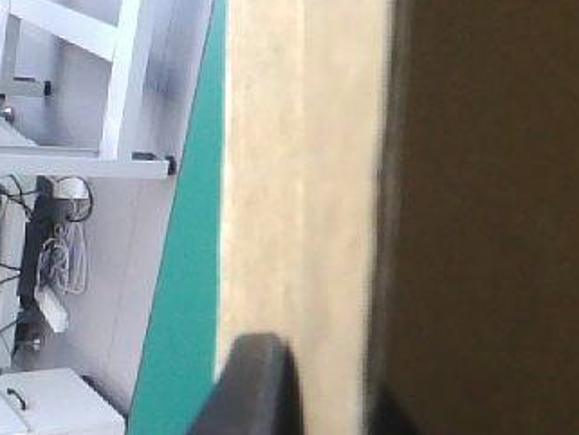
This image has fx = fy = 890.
**is pixel column 130, row 53 further away than 84 cm from cam
True or false?**
True.

**What's the depth to pixel column 130, row 331 in centimetres? Leave out the unit.**
215

**How much farther off is pixel column 107, row 421 than pixel column 300, row 434 in centimetres? Leave out the unit.**
192

